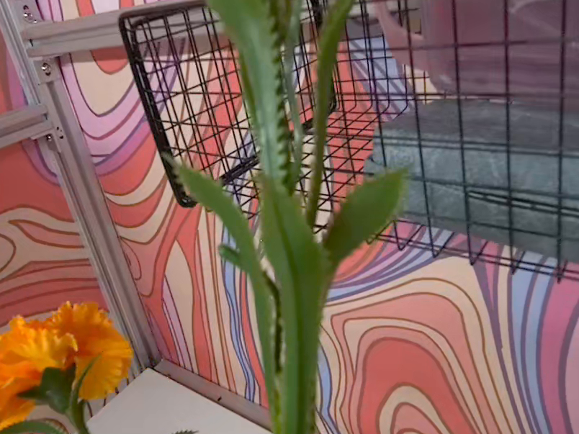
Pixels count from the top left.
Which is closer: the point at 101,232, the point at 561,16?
Should be the point at 561,16.
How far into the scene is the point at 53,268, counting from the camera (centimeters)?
66.4 centimeters from the camera.
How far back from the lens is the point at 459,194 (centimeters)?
Maybe 15.2 centimeters.
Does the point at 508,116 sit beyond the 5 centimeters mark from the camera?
yes
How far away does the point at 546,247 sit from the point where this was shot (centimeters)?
Looks like 14.0 centimeters.
